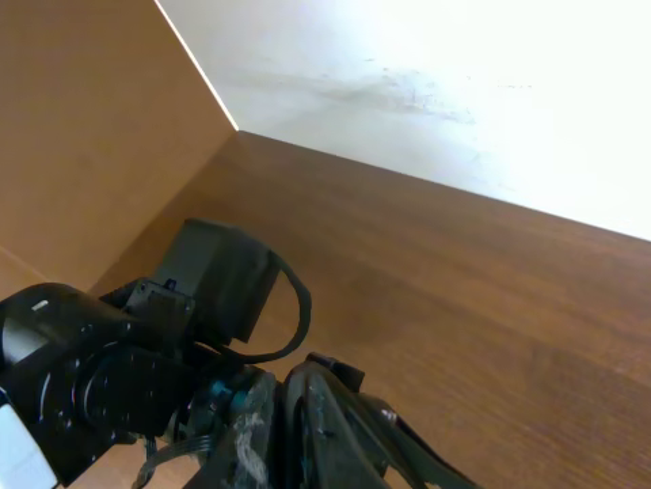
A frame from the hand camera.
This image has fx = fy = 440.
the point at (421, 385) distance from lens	0.46 metres
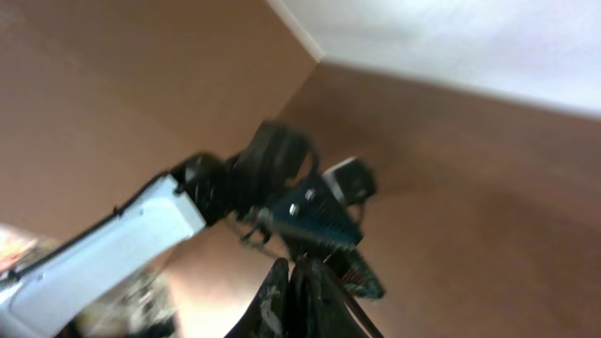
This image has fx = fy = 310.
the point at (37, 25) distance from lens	0.58 metres
